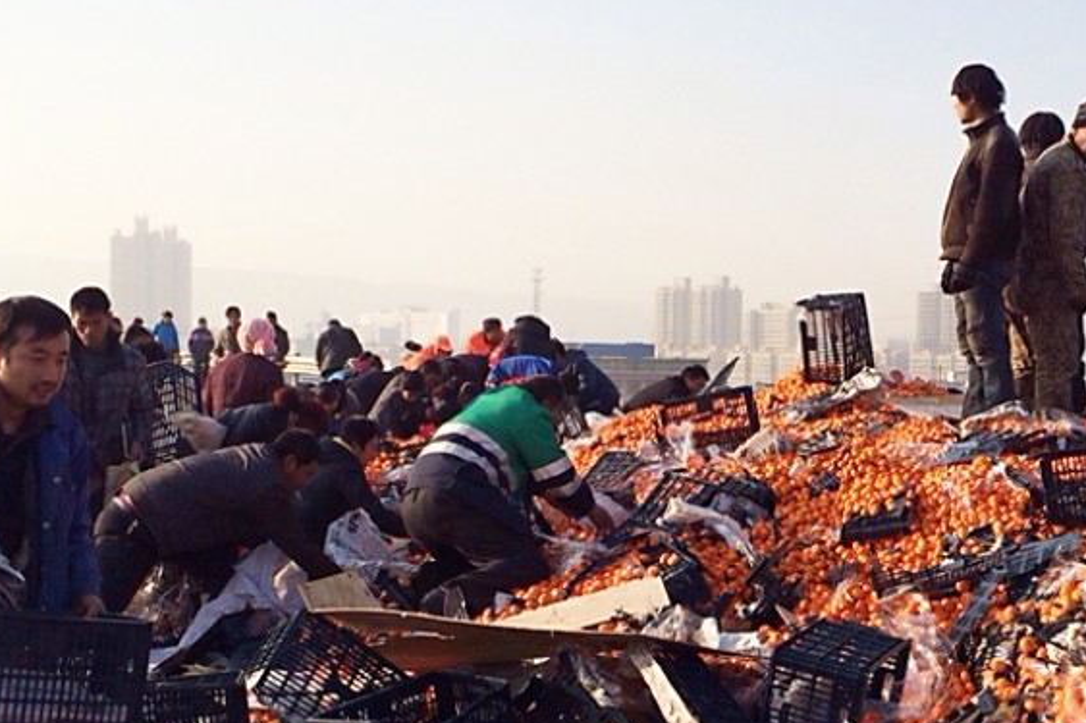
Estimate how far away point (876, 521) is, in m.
6.74
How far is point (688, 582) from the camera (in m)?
6.24
